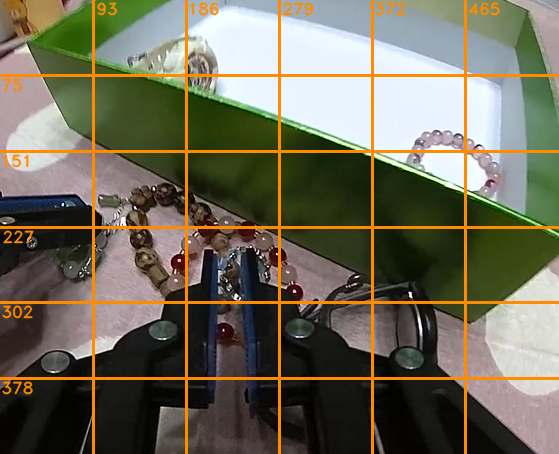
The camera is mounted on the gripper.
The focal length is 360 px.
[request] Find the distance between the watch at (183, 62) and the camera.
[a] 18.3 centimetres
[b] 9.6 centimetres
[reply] [a] 18.3 centimetres
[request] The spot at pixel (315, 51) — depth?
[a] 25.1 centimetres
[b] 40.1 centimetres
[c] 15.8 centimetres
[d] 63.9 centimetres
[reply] [a] 25.1 centimetres
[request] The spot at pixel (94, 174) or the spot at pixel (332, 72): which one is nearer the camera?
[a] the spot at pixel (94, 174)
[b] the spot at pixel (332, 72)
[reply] [a] the spot at pixel (94, 174)
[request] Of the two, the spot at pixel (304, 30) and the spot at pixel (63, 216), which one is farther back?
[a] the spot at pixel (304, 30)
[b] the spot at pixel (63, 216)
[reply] [a] the spot at pixel (304, 30)
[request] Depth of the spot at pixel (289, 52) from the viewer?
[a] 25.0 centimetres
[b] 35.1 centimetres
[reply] [a] 25.0 centimetres
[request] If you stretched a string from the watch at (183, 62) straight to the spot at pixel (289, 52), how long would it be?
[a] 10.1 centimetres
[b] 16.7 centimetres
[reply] [a] 10.1 centimetres
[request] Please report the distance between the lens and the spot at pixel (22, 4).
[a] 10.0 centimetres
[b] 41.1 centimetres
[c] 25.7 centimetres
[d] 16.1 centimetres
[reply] [c] 25.7 centimetres
